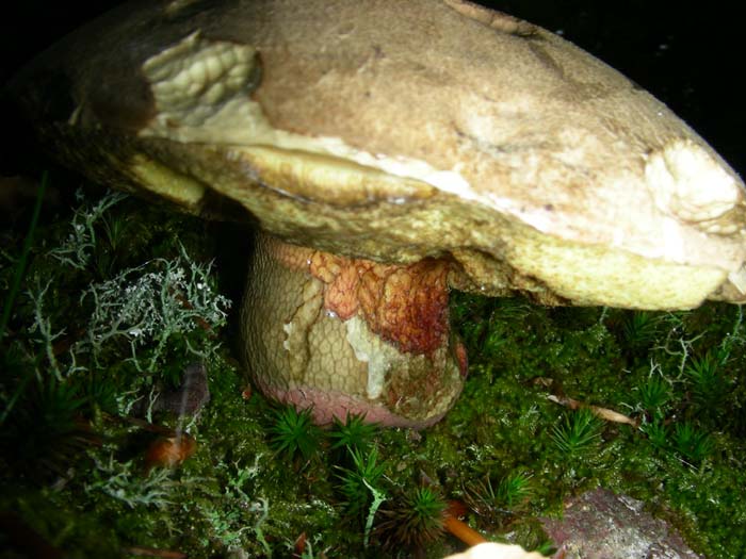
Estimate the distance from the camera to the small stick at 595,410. Approximately 0.245m.
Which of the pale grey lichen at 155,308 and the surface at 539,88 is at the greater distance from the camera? The pale grey lichen at 155,308.
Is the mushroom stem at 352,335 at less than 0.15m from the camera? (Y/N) N.
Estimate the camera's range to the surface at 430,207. Approximately 0.165m.
